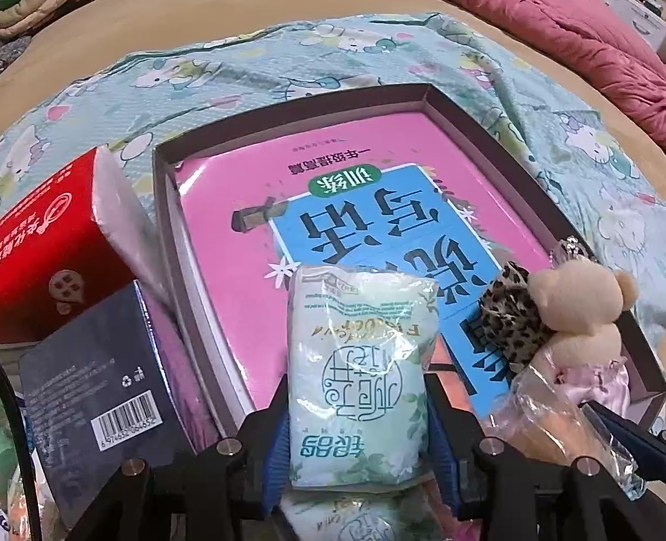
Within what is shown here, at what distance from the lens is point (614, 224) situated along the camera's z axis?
8.50 inches

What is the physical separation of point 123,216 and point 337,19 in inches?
17.94

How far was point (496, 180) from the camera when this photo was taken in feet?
0.732

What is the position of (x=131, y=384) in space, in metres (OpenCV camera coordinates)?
(-0.067, 0.035, 0.090)

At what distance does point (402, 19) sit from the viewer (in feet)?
1.375

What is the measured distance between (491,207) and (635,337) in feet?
0.449

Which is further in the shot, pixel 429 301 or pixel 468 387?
pixel 468 387

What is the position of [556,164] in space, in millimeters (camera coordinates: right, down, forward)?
(208, -106, 252)

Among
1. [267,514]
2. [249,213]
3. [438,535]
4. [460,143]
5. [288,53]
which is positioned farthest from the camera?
[288,53]

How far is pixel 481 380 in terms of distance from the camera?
0.154m

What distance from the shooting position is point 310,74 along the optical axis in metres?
0.302

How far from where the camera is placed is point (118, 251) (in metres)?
0.109

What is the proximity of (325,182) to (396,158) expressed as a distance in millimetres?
59

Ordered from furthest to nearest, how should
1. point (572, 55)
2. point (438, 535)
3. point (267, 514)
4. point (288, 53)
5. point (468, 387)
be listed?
point (572, 55) > point (288, 53) > point (468, 387) > point (438, 535) > point (267, 514)

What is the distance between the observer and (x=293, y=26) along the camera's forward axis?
36.9 cm

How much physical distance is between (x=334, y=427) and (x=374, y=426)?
0.040ft

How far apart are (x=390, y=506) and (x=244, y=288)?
12.6 cm

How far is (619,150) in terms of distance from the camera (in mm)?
284

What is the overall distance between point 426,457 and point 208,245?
15.6 cm

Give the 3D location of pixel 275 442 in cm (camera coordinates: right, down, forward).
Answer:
(-1.7, 4.6, 8.1)

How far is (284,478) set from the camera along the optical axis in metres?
0.080

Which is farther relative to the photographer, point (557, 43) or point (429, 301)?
point (557, 43)

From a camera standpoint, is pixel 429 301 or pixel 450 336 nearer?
pixel 429 301
